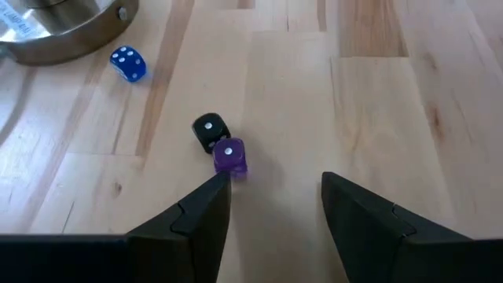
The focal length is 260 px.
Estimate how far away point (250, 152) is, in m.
0.113
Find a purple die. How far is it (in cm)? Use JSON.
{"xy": [230, 157], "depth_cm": 10.4}
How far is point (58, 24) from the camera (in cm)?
14.5
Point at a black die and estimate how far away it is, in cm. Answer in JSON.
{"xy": [209, 131], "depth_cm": 11.0}
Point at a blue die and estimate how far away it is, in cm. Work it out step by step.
Location: (128, 64)
Edges: (115, 49), (142, 76)
Apparent size = √((142 − 115)² + (76 − 49)²) = 38 px
Actual size ≈ 2.0 cm
Depth = focal length × actual size ÷ apparent size = 260 × 2.0 ÷ 38 = 13.7 cm
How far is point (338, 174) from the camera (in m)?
0.105
